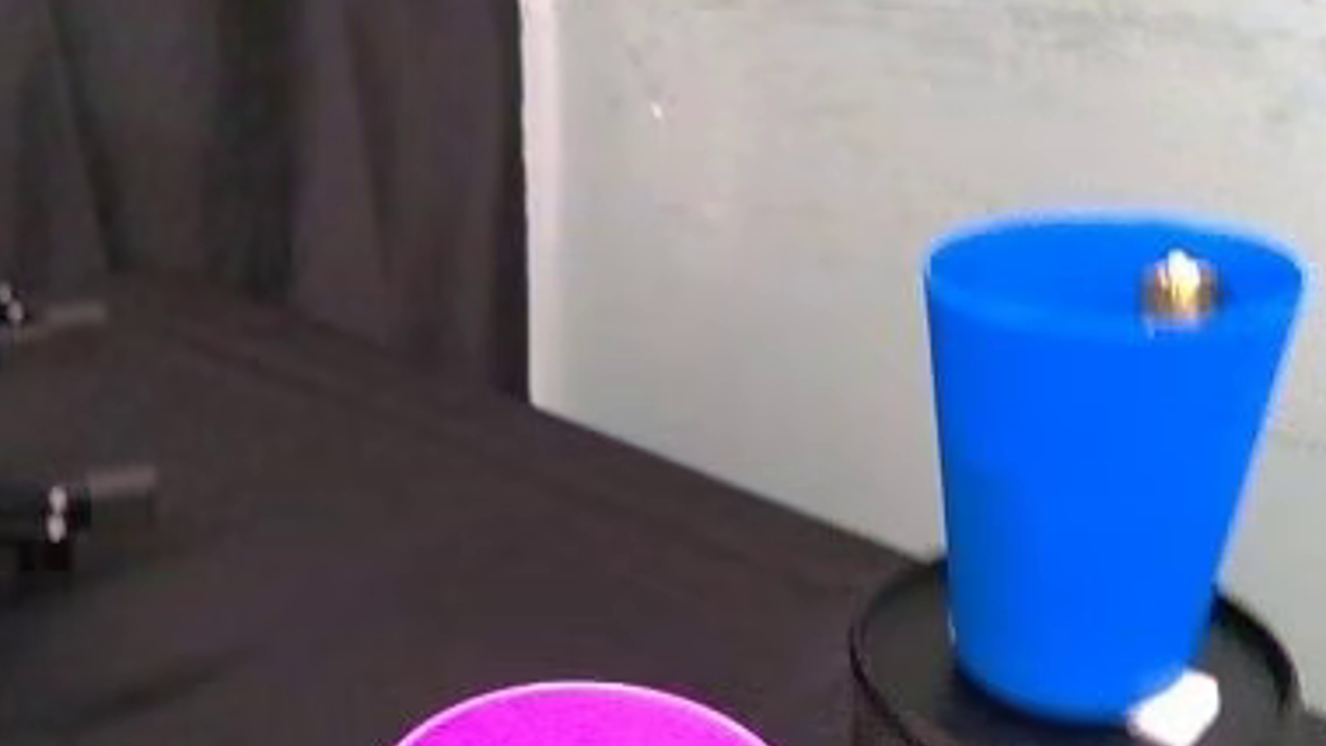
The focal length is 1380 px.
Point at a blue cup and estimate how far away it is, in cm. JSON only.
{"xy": [1093, 418], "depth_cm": 22.4}
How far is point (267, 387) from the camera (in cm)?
70.1
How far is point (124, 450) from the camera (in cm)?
63.6
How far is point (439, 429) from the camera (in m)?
0.64
